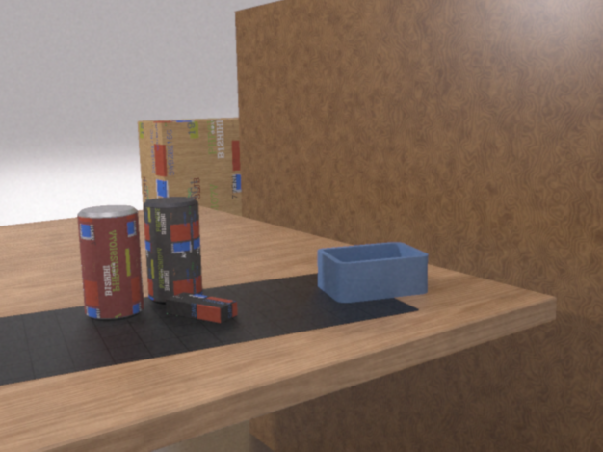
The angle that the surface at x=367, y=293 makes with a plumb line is 0 degrees.
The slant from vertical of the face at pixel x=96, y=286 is 0 degrees.
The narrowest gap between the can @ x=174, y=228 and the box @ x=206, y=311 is 0.3 inches.
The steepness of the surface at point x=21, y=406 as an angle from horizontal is 0 degrees.
